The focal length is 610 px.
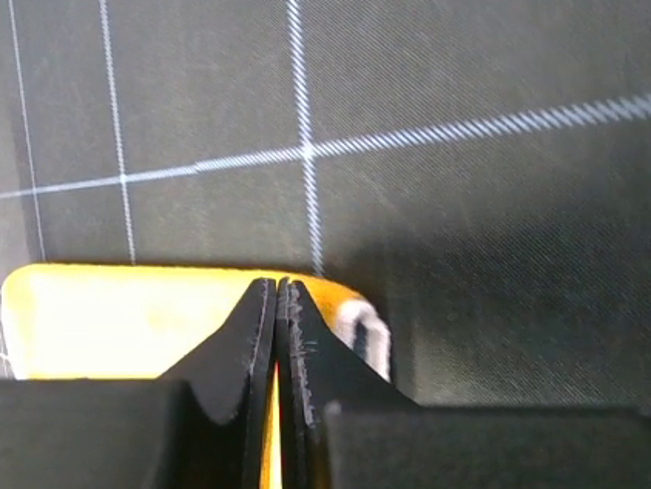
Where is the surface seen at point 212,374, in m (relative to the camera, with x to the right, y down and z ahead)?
(-0.016, 0.018, 0.085)

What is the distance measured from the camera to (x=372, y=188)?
0.489ft

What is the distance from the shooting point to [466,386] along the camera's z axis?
0.139 metres

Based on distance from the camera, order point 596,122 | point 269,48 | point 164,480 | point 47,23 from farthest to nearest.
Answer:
point 47,23
point 269,48
point 596,122
point 164,480

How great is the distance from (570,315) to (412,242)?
0.126 ft

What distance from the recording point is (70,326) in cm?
27.1

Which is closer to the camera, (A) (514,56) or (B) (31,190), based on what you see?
(A) (514,56)

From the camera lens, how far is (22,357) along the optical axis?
1.019 ft

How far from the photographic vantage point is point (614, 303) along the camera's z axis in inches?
4.46

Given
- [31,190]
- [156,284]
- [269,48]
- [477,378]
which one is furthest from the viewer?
[31,190]

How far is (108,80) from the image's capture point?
23.7 cm

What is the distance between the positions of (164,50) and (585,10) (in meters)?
0.144

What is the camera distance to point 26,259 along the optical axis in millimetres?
338

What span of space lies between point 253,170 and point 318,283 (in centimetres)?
4.2

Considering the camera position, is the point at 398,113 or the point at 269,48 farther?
the point at 269,48

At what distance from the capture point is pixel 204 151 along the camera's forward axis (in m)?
0.197

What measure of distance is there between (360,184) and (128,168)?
12.1 centimetres

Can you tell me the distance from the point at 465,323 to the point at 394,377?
1.07 inches

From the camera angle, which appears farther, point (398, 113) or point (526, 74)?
point (398, 113)

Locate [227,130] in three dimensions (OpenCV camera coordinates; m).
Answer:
(-0.031, -0.036, 0.187)

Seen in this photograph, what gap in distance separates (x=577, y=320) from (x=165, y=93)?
0.154m

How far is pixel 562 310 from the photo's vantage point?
120 mm

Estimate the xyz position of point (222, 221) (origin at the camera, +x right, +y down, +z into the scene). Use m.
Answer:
(-0.034, -0.008, 0.196)
